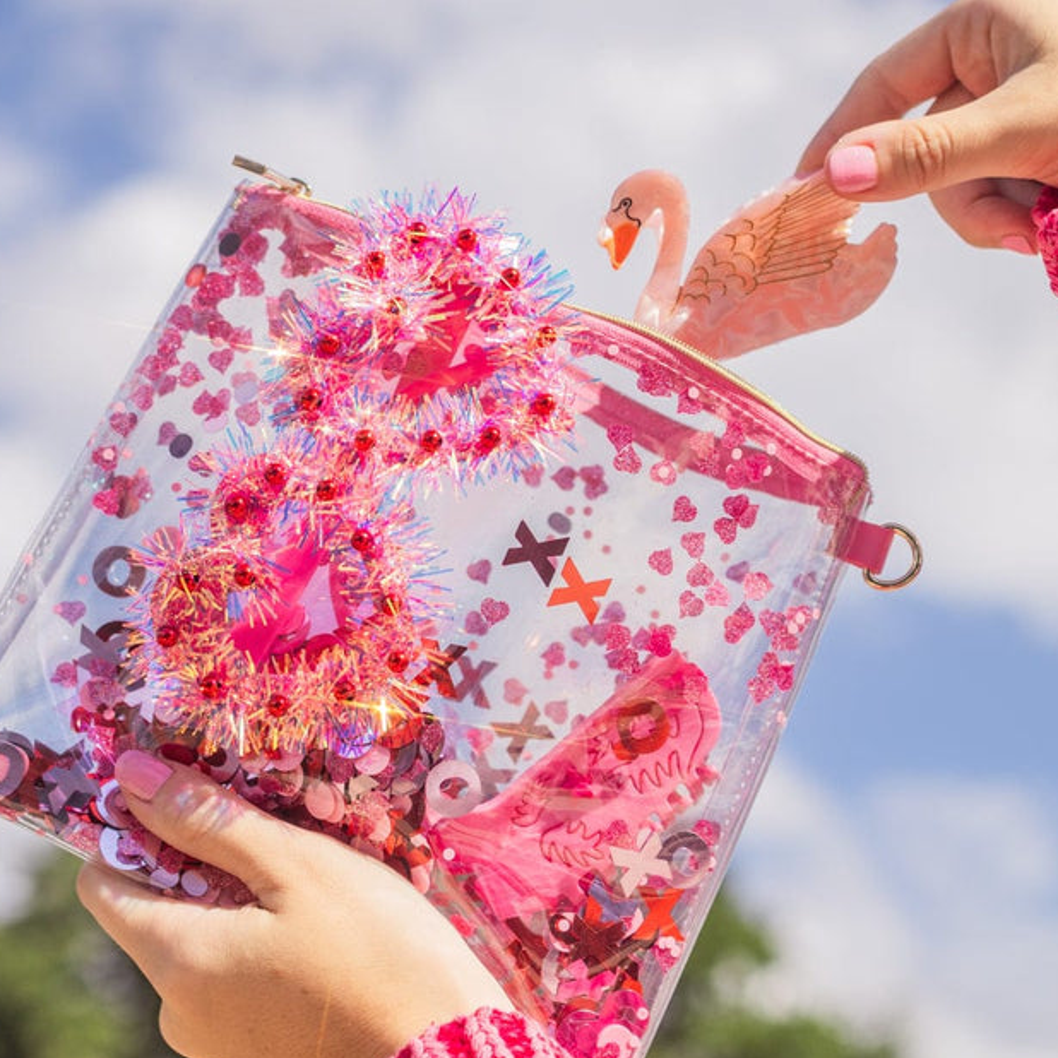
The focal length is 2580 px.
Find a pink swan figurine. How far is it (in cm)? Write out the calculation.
Position in the image: (748, 262)
Edges: (608, 252), (889, 273)
Span in pixels = sqrt((889 - 608)^2 + (273 - 252)^2) = 282 px
Actual span ≈ 8.6 cm
Distance from the camera = focal length * actual span / span in pixels = 2580 * 8.6 / 282 = 78.7 cm
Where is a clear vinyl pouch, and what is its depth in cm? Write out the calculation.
Position in the image: (425, 598)
Edges: (55, 502), (795, 694)
Span in pixels = sqrt((795 - 55)^2 + (694 - 502)^2) = 765 px
Actual span ≈ 22.4 cm
Distance from the camera = focal length * actual span / span in pixels = 2580 * 22.4 / 765 = 75.5 cm
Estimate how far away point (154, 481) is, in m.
0.768
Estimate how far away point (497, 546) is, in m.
0.759
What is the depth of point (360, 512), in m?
0.715
